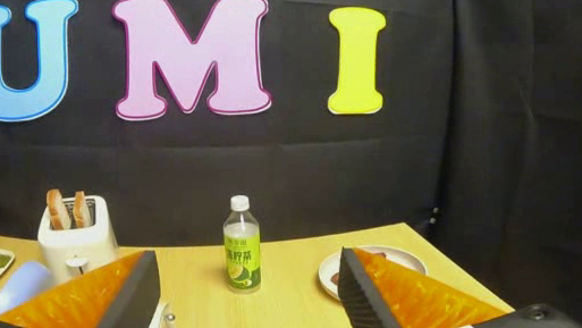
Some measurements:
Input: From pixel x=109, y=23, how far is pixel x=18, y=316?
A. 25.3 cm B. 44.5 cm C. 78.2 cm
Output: C. 78.2 cm
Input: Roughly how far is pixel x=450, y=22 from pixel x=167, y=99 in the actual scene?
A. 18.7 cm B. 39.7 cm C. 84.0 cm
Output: C. 84.0 cm
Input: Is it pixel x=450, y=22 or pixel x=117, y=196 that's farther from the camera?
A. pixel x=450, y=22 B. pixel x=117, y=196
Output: A. pixel x=450, y=22
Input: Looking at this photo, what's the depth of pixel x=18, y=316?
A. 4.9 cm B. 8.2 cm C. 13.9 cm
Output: B. 8.2 cm
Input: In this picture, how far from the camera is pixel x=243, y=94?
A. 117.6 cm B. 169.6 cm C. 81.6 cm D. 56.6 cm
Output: C. 81.6 cm
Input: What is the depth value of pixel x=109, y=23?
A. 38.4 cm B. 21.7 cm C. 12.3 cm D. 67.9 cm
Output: D. 67.9 cm
